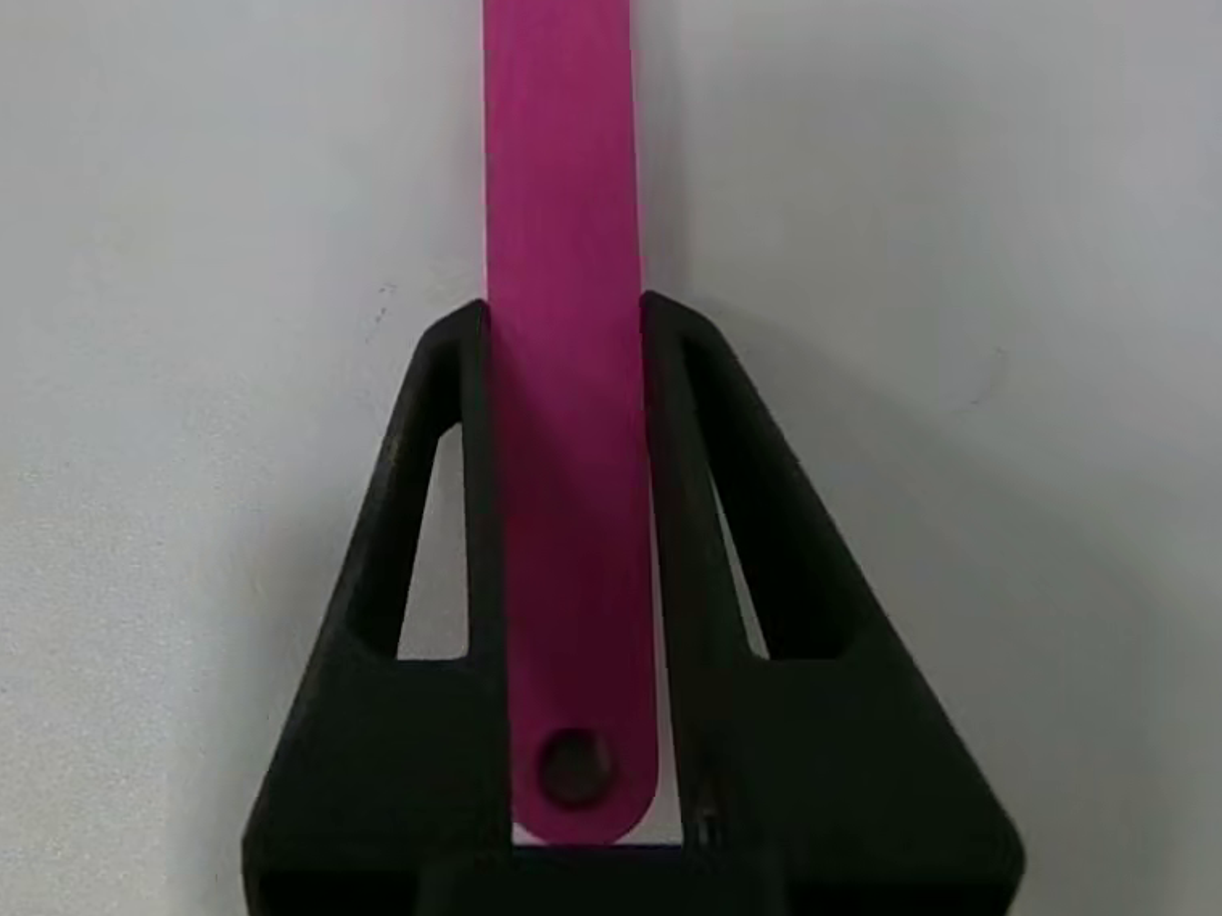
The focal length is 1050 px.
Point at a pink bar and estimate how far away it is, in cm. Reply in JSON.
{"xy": [561, 197], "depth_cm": 12.2}
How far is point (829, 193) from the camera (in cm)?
12.8
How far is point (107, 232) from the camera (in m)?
0.13
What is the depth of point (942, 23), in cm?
13.1
